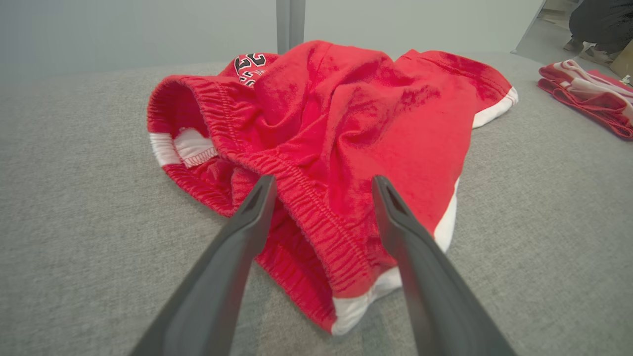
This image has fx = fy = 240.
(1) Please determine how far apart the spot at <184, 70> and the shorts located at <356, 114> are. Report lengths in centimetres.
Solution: Approximately 23.3 cm.
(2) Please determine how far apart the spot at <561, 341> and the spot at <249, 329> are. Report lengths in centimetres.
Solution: Approximately 15.9 cm.
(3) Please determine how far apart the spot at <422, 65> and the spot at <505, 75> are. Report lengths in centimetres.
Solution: Approximately 19.3 cm.
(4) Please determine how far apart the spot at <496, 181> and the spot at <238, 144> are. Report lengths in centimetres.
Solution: Approximately 18.9 cm.
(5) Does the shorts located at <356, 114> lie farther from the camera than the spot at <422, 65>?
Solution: no
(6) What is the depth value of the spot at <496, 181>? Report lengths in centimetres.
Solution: Around 18.3 cm.
